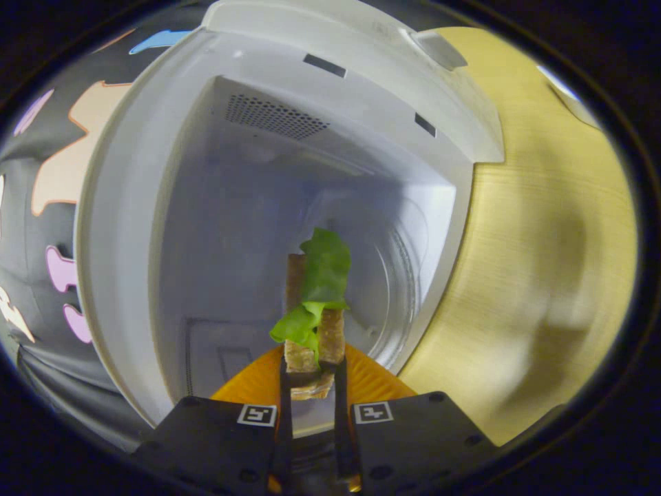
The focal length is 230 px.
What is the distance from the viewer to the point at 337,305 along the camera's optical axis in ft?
0.40

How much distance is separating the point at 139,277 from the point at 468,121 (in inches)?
8.37

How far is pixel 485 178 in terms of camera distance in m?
0.18

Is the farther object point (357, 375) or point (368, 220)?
point (368, 220)

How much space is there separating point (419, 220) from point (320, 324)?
0.13 metres

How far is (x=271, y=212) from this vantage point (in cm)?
29.3

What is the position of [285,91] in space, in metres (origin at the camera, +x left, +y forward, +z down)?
(0.018, 0.074, -0.080)

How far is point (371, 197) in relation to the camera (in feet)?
0.74

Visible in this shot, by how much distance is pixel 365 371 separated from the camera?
0.317 ft

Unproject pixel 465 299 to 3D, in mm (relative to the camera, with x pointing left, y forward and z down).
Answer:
(-133, 180, 55)

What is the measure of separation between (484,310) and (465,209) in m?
0.11

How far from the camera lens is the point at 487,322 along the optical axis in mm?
156

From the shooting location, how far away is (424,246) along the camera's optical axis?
17.9 cm

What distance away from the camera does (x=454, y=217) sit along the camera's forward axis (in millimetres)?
167

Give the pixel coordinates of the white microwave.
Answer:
[308,138]

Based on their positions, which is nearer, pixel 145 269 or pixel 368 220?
pixel 145 269

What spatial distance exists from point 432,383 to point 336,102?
0.28 meters

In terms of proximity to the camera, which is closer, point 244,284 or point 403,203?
point 403,203
